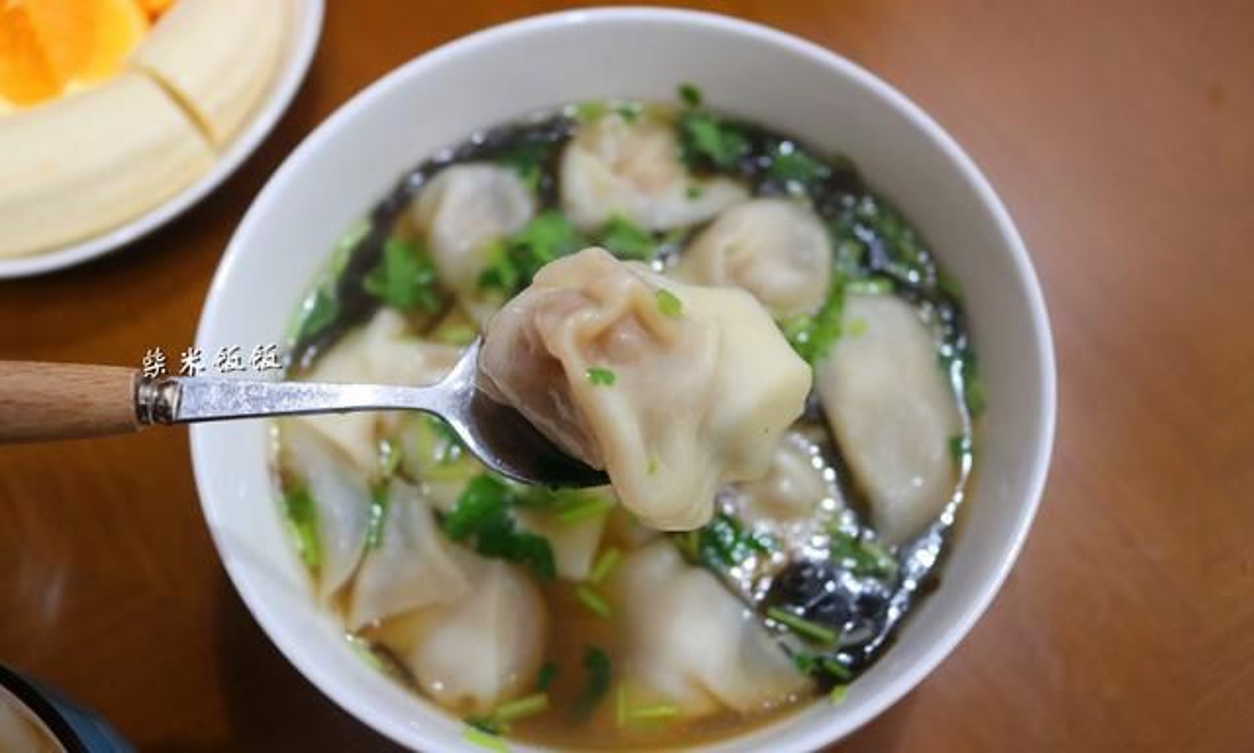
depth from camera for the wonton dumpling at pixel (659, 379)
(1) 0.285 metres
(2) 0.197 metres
(1)
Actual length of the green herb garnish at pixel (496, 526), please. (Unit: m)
0.022 metres
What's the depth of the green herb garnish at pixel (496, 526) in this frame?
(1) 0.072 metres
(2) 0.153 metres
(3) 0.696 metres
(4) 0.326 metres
(4)
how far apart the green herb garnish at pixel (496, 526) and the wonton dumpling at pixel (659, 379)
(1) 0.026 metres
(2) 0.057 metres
(2)
